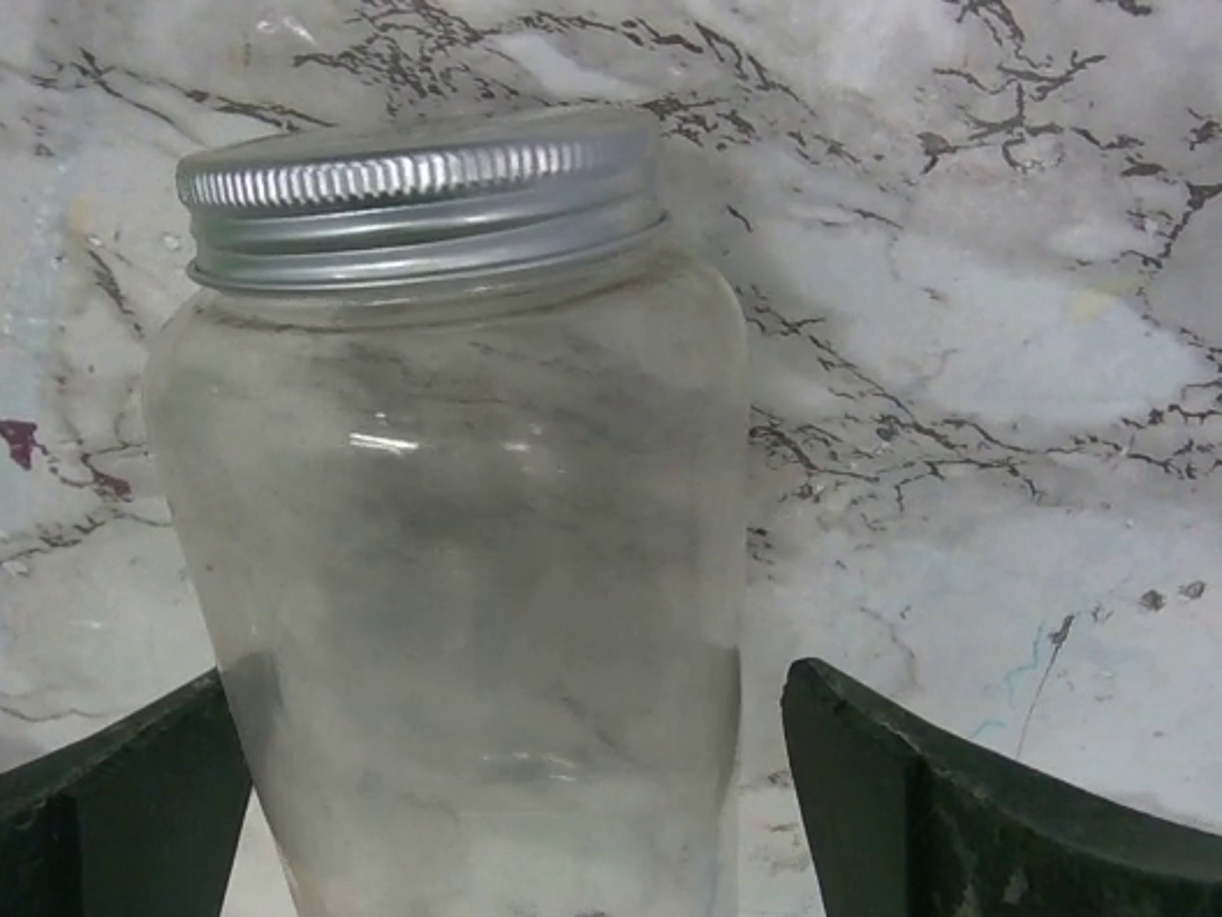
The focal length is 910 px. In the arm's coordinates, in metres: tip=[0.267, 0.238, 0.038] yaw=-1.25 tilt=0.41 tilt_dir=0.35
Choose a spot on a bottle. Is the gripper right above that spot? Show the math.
Bottle: at (443, 394)
Going straight down, the gripper lands at: (520, 681)
Gap right in the image ~ -0.004 m
Gap up in the image ~ 0.056 m
Image right, in the arm's axes = (cos(yaw), sin(yaw)) = (cos(-1.25), sin(-1.25)) = (0.315, -0.949)
Image up, in the arm's axes = (-sin(yaw), cos(yaw)) = (0.949, 0.315)
Move = gap right * image right + gap up * image up = -0.004 * (0.315, -0.949) + 0.056 * (0.949, 0.315) = (0.052, 0.021) m
New position = tip + move = (0.267, 0.238) + (0.052, 0.021) = (0.319, 0.259) m
Distance to move = sqrt(0.052**2 + 0.021**2) = 0.056 m
Lined up (within 0.02 m)? 0.056 >= 0.02, so no
